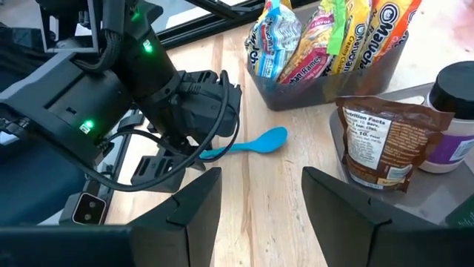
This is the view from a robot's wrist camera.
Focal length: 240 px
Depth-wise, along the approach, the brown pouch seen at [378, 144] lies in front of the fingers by 4 inches.
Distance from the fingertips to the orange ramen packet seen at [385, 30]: 11 inches.
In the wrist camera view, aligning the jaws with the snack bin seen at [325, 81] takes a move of 4 inches to the right and 0 inches up.
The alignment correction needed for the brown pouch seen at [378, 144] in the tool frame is 4 inches to the right and 1 inch down.
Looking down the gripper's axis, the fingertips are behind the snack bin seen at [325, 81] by 9 inches.
